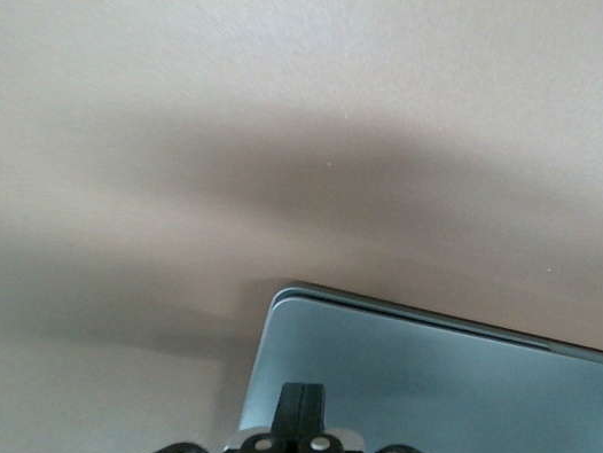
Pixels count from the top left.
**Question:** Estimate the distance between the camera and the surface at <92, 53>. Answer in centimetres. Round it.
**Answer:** Estimated at 16 centimeters.

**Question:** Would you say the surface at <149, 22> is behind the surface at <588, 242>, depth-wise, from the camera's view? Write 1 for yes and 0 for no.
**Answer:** 0

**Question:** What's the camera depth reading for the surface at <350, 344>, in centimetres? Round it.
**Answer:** It's roughly 19 centimeters from the lens.

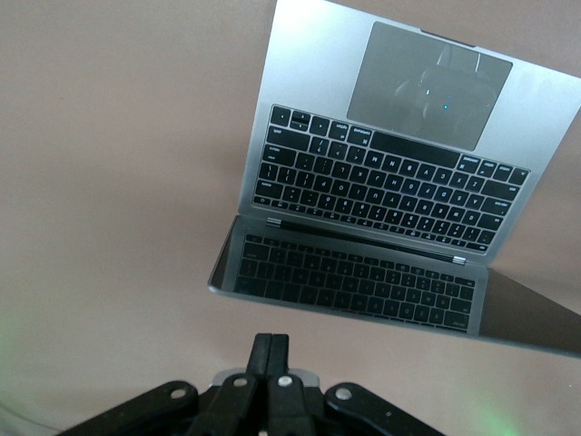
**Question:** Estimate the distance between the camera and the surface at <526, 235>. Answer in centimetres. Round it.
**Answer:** Estimated at 40 centimeters.

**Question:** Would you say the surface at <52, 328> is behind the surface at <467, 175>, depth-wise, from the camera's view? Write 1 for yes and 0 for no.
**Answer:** 1

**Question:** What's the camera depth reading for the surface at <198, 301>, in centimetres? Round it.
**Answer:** It's roughly 42 centimeters from the lens.

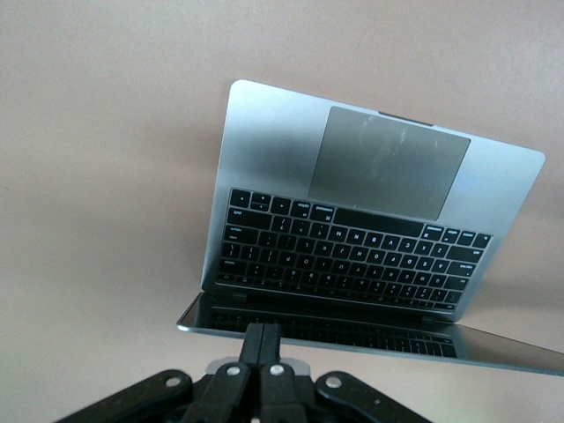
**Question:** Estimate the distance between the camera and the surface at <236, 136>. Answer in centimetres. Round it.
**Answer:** Estimated at 29 centimeters.

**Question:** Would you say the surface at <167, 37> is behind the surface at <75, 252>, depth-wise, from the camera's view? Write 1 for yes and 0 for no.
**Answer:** 0

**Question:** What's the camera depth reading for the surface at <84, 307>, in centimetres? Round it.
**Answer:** It's roughly 35 centimeters from the lens.

